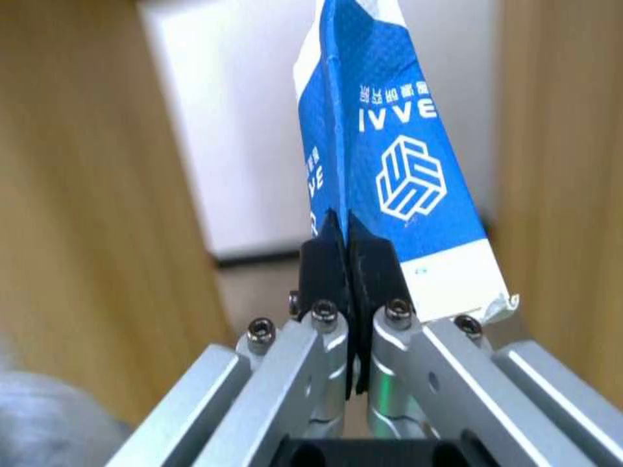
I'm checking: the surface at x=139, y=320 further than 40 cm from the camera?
yes
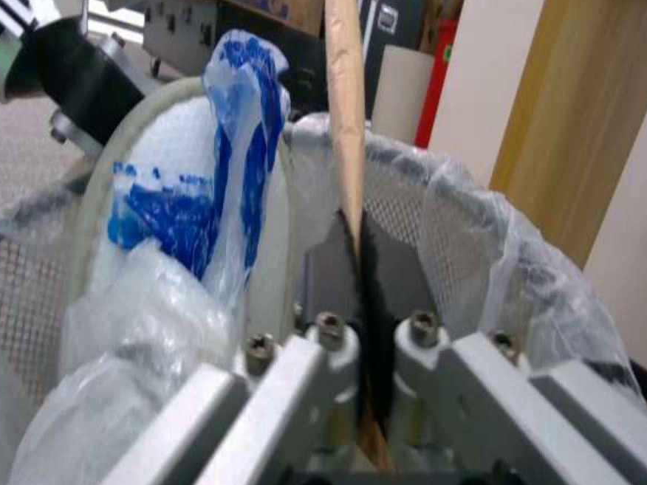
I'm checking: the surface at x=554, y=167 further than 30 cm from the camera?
yes
